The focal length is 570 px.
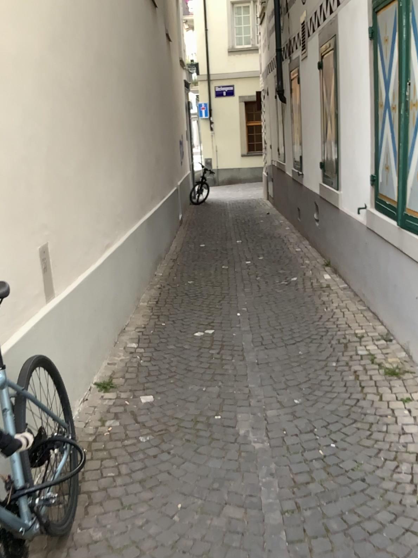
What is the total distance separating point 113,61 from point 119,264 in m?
1.80

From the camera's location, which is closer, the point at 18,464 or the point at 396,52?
the point at 18,464

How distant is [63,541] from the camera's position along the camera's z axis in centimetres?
214

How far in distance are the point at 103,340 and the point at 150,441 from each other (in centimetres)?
128

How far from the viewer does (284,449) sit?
2.80 metres

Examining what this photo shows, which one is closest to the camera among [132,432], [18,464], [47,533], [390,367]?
[18,464]

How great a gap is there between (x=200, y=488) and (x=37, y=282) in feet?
4.16

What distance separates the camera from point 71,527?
87.2 inches

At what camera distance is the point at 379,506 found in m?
2.28

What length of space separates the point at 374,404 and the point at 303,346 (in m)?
1.07

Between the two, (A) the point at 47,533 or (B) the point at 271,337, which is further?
(B) the point at 271,337

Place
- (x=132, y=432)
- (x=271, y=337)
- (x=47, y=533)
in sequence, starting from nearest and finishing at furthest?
(x=47, y=533)
(x=132, y=432)
(x=271, y=337)

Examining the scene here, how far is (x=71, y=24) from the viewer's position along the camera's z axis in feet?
12.0

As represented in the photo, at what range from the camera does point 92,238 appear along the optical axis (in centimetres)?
392

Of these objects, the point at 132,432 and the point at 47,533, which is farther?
the point at 132,432

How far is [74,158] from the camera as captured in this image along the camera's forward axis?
357 cm

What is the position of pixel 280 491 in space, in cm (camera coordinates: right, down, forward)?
(31, 93, 247)

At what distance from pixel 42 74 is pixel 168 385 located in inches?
76.9

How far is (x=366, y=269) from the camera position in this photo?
481cm

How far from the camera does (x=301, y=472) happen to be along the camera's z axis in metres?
2.59

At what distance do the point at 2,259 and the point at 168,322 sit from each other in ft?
8.37

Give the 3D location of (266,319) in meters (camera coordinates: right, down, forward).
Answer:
(0.49, 0.35, 4.83)

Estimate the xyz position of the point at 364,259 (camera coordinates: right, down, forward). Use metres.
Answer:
(1.33, -0.17, 4.86)
